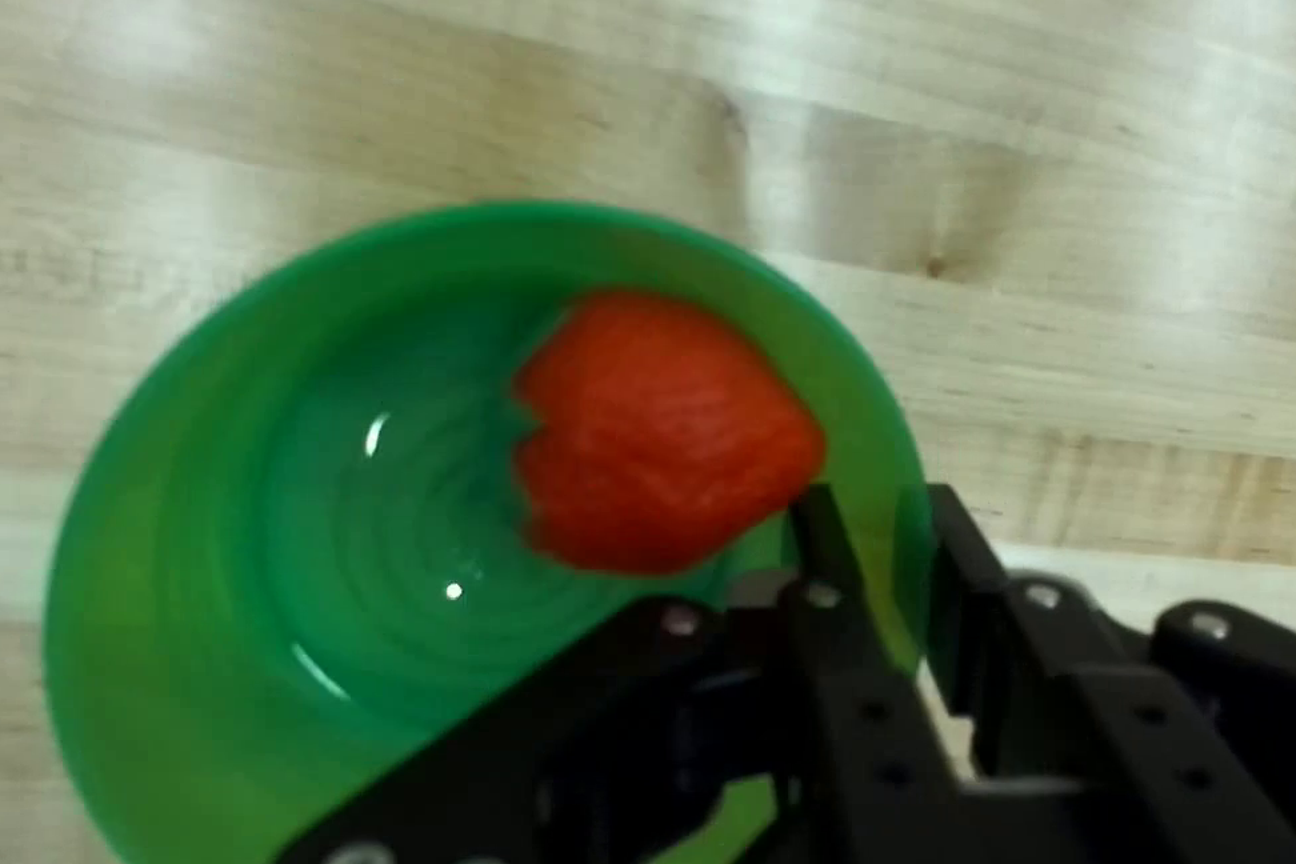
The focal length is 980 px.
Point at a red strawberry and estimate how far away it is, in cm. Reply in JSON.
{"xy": [662, 432], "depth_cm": 14.1}
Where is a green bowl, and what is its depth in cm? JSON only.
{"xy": [170, 666], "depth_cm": 14.5}
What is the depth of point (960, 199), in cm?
18.3
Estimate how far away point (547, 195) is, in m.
0.163
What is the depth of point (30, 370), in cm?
15.1
